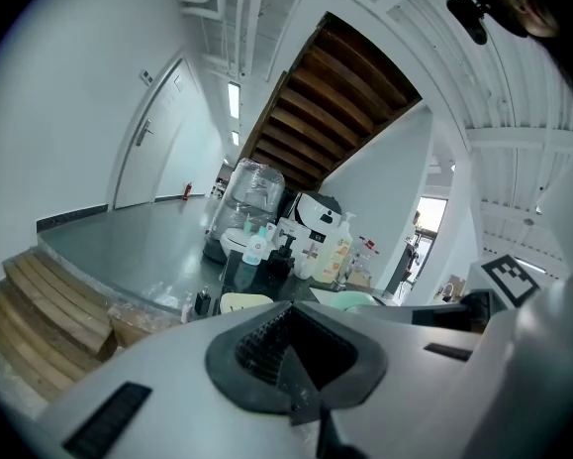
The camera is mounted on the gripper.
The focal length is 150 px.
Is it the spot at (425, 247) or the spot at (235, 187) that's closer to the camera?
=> The spot at (235, 187).
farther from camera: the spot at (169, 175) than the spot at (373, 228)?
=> Yes.
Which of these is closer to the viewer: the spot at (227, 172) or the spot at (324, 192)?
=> The spot at (324, 192).
